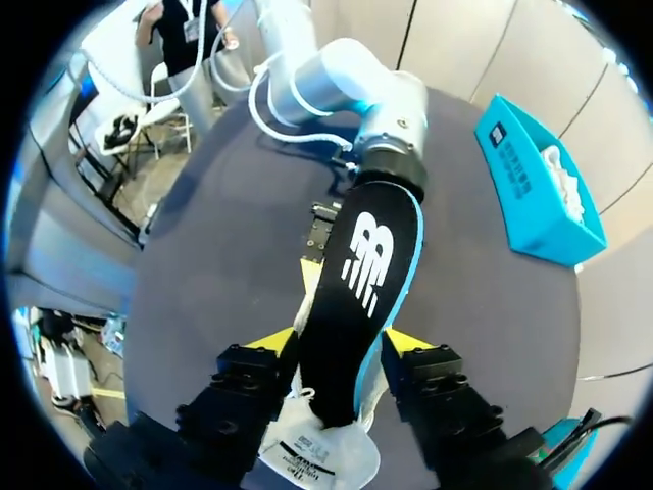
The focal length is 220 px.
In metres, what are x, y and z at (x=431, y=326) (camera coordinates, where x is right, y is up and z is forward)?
(0.118, -0.098, 0.251)

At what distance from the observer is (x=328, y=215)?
0.231 metres

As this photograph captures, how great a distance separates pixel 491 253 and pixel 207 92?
1336mm

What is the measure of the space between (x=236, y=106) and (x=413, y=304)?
57.4 centimetres

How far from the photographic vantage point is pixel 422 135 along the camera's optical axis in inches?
9.92

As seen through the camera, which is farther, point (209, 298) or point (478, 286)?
point (478, 286)

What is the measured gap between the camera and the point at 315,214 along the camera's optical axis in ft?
0.752

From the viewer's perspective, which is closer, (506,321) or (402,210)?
(402,210)

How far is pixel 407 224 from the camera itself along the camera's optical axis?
137 mm

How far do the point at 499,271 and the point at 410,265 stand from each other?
0.900ft

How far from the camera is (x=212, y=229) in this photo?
10.93 inches

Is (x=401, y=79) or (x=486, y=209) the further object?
(x=486, y=209)

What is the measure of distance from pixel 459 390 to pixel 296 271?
23.2 centimetres

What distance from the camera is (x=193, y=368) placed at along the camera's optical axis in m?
0.204

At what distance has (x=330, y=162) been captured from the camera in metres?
0.337

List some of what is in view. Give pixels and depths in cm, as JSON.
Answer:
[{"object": "insole", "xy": [367, 265], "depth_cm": 14.7}]

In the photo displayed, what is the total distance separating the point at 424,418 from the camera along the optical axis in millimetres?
50

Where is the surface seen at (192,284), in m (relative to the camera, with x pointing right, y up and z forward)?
(-0.207, -0.046, 0.246)
